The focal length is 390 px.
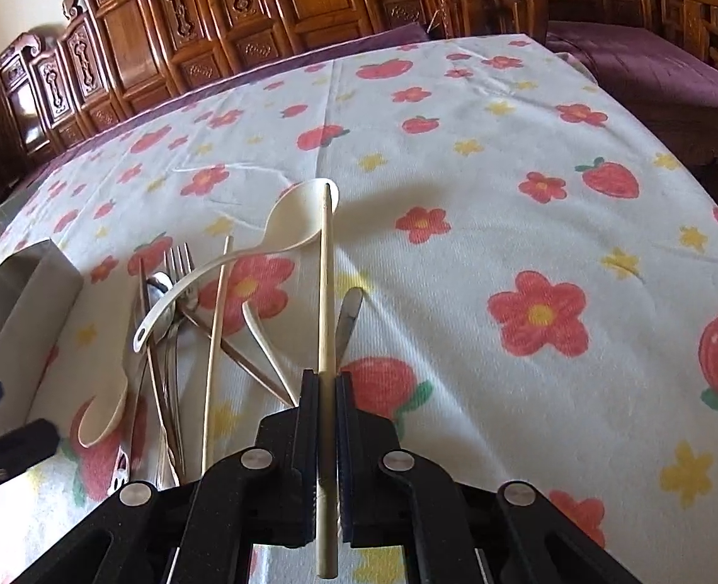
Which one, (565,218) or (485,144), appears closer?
(565,218)

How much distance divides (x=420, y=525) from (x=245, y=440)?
139 millimetres

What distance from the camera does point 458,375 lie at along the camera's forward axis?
0.178 metres

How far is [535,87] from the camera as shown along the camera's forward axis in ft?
1.159

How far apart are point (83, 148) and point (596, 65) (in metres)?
1.632

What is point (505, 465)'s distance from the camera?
14.5cm

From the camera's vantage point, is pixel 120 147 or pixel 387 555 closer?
pixel 387 555

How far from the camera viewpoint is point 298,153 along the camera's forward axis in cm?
35.2

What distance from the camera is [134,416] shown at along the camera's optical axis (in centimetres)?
19.9

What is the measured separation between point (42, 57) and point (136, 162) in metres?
1.393

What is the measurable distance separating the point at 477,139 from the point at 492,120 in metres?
0.042

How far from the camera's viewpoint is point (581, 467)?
0.439ft

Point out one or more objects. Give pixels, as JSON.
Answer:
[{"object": "pale bamboo chopstick", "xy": [326, 280]}]

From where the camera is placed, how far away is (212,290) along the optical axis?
0.253m

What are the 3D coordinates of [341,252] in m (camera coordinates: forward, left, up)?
(0.248, 0.011, 0.025)

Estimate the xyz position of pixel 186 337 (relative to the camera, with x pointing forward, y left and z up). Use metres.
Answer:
(0.231, 0.111, -0.030)

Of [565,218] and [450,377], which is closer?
[450,377]

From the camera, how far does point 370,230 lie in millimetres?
257
